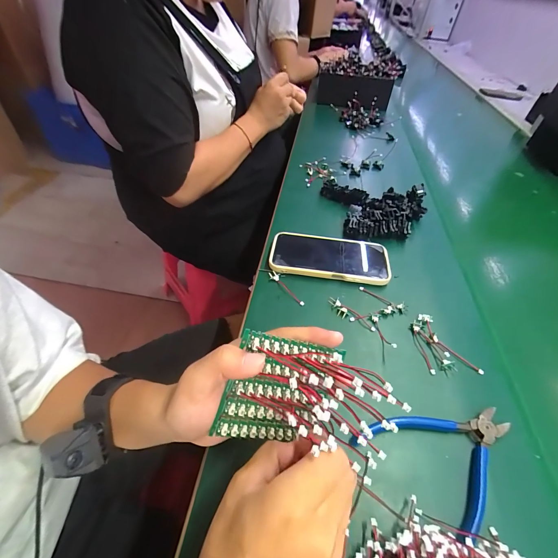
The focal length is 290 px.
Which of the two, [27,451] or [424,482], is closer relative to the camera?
[424,482]

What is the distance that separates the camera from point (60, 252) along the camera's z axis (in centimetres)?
147.0

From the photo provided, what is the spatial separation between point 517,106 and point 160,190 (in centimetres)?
171.2

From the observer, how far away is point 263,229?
66.9 cm

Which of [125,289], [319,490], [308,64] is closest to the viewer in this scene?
[319,490]

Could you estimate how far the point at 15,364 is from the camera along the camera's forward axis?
0.837 feet

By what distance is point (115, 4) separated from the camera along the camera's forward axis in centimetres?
40.6

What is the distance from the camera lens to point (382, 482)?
24.6 cm

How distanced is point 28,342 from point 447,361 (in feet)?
1.38

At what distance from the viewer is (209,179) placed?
534 mm

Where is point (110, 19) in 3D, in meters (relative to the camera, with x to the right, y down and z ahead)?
(-0.241, -0.371, 0.409)

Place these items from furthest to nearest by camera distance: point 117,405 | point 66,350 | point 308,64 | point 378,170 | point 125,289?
point 125,289 → point 308,64 → point 378,170 → point 66,350 → point 117,405

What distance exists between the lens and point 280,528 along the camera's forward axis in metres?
0.15

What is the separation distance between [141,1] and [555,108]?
1.00m

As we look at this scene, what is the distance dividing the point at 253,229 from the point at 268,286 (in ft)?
1.00

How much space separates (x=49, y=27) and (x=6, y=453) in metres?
2.17

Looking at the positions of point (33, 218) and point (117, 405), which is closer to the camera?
point (117, 405)

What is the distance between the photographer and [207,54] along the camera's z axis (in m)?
0.51

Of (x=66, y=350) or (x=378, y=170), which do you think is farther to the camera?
(x=378, y=170)

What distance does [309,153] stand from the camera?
0.72 m

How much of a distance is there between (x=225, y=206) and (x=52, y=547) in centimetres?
58.2

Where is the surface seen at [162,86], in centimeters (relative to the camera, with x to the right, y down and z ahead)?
(-18.4, -30.5, 45.4)

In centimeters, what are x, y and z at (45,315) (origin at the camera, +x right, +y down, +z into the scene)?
(-25.3, 4.0, 31.1)
